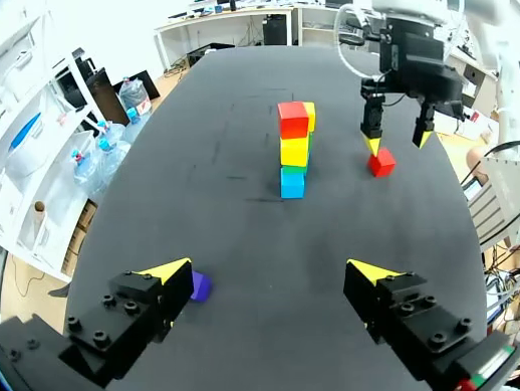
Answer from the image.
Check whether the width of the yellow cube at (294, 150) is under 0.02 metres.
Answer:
No
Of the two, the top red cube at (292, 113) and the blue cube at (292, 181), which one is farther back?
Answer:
The blue cube
